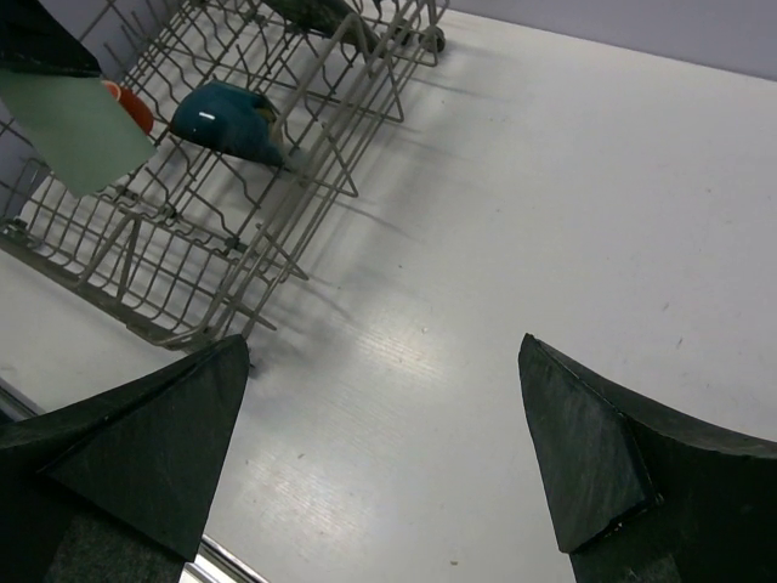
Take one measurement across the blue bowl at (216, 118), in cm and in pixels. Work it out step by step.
True size ≈ 7.2 cm
Opposite edges: (224, 152), (245, 90)
Apparent size = √((245 − 224)² + (152 − 90)²) = 65 px
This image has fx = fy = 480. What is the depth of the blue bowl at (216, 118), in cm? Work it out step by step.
Depth = focal length × true size / apparent size = 480 × 7.2 / 65 = 53.2 cm
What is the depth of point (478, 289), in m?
0.504
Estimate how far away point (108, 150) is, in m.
0.372
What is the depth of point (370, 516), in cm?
44.7
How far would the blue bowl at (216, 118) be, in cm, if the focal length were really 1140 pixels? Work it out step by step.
Depth = focal length × true size / apparent size = 1140 × 7.2 / 65 = 126.3 cm
